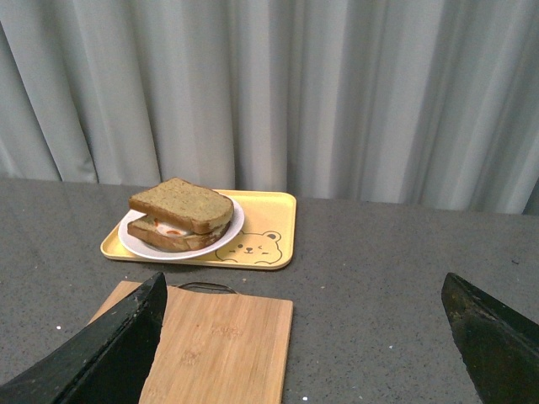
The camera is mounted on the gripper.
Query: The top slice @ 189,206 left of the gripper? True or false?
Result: true
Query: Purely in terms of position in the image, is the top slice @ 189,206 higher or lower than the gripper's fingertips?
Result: higher
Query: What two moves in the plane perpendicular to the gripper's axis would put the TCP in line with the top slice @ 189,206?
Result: 13.4 centimeters to the left / 19.4 centimeters down
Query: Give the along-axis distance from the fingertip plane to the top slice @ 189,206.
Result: 37.7 centimeters
